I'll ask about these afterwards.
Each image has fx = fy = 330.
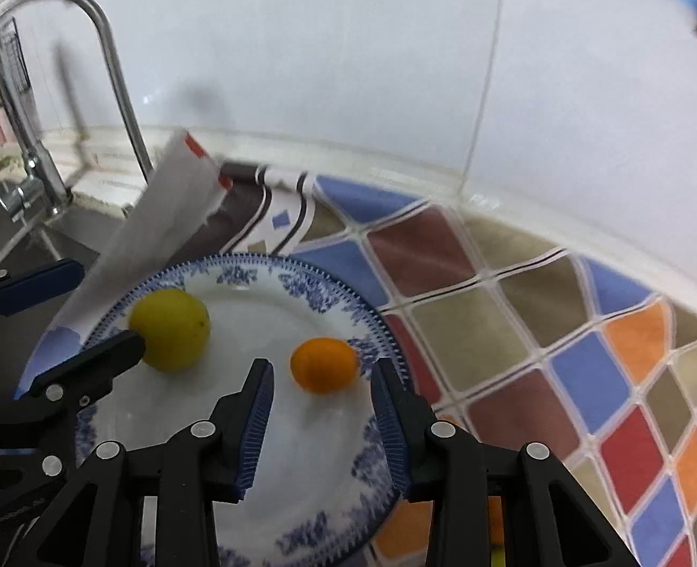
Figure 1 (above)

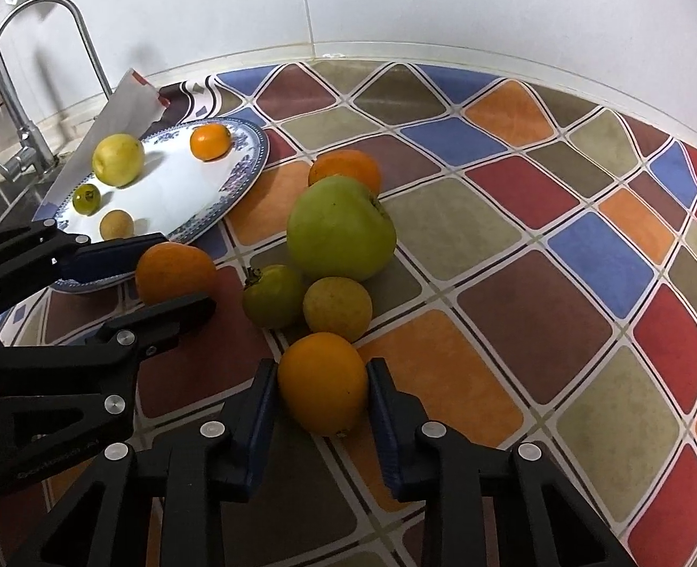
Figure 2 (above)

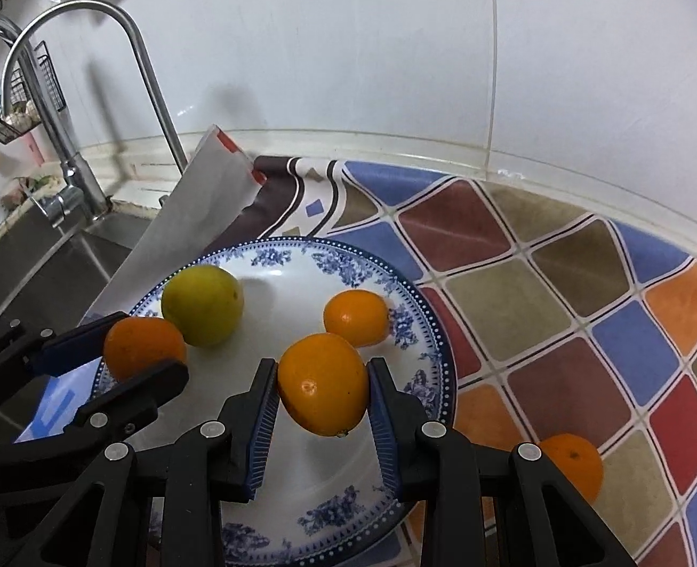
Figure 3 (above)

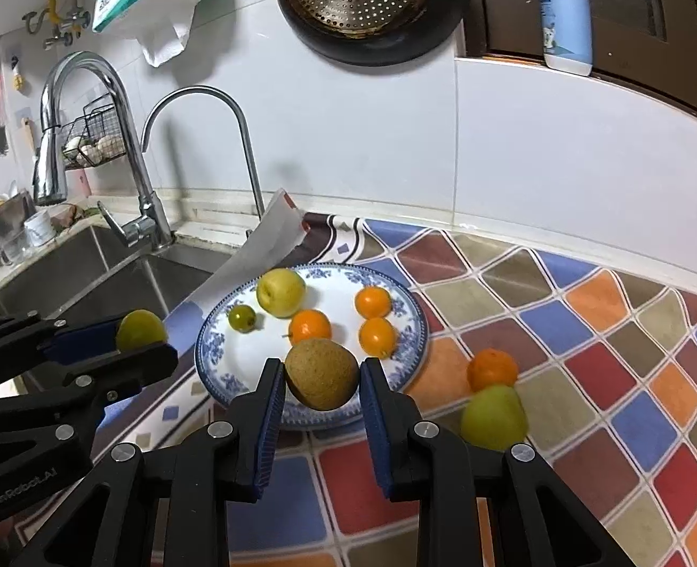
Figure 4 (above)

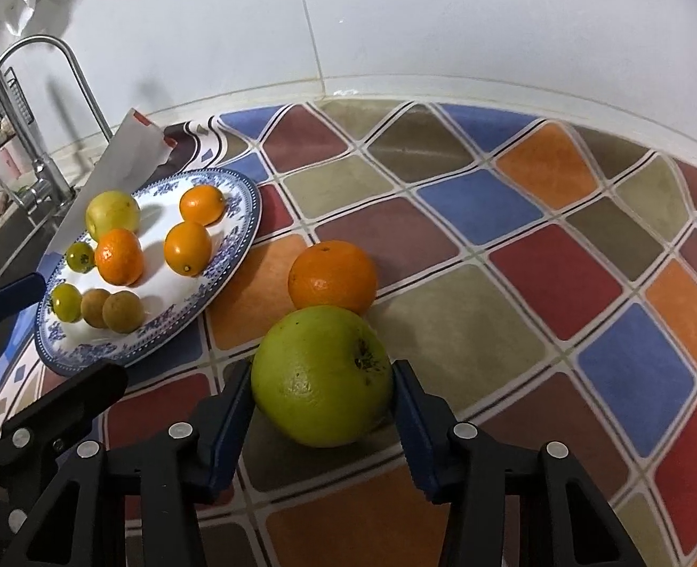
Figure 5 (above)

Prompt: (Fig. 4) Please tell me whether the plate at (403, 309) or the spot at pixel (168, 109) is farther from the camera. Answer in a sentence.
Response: Of the plate at (403, 309) and the spot at pixel (168, 109), the camera is farther from the spot at pixel (168, 109).

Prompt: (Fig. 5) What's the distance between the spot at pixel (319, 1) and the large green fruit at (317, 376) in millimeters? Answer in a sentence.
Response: Measured in 3D, the distance from the spot at pixel (319, 1) to the large green fruit at (317, 376) is 284 mm.

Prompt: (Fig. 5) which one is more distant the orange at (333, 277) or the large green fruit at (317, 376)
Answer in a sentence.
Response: Between the orange at (333, 277) and the large green fruit at (317, 376), the greater distance from the camera belongs to the orange.

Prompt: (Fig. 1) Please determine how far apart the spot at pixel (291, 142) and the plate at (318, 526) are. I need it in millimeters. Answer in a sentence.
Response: Going straight from the spot at pixel (291, 142) to the plate at (318, 526) covers 270 mm.

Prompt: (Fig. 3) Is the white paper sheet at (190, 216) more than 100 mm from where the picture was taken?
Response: yes

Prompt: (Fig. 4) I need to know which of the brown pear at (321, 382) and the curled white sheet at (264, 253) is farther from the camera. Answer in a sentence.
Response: Between the curled white sheet at (264, 253) and the brown pear at (321, 382), the one that lies farther from the camera is the curled white sheet.

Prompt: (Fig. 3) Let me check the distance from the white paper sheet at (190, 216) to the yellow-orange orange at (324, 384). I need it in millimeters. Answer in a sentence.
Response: Between the white paper sheet at (190, 216) and the yellow-orange orange at (324, 384), the distance is 197 mm.

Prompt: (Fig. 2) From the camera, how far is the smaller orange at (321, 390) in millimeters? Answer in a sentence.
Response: The scene depth at the smaller orange at (321, 390) is 102 mm.

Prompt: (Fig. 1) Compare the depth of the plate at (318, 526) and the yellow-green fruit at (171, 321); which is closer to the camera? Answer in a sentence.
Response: The nearer to the camera, of the plate at (318, 526) and the yellow-green fruit at (171, 321), is the plate.

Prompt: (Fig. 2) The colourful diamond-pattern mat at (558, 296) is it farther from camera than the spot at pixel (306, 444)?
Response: yes

